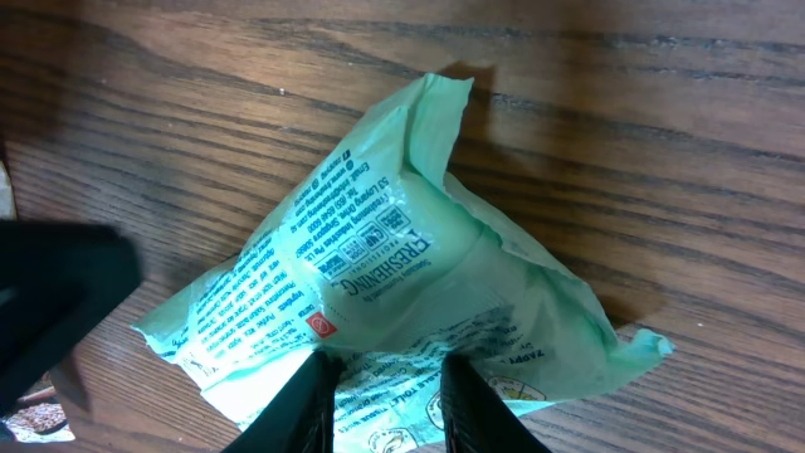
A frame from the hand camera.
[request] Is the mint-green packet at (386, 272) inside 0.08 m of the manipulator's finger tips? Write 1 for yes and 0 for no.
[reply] 1
